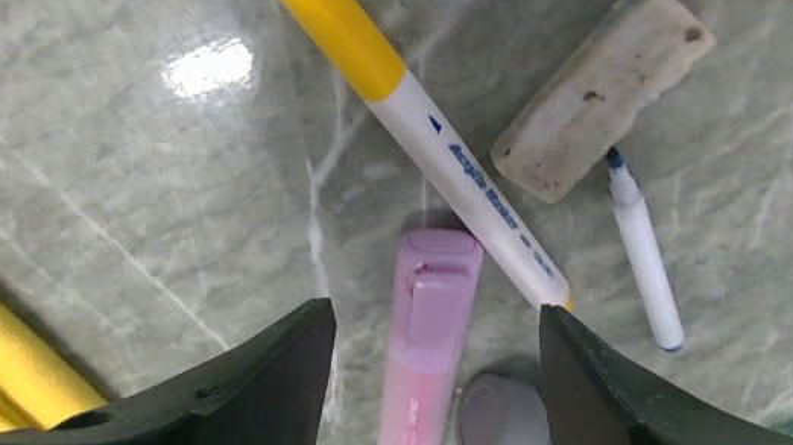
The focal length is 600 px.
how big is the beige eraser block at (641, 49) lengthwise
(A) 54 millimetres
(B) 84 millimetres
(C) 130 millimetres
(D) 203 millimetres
A
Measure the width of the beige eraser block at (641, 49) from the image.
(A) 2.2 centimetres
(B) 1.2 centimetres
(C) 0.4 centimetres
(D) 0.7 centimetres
A
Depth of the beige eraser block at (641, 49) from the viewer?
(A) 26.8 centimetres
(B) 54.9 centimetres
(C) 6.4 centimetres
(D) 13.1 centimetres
D
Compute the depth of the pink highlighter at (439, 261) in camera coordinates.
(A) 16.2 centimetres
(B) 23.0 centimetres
A
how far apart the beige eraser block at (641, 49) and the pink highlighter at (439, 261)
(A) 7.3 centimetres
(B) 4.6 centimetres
A
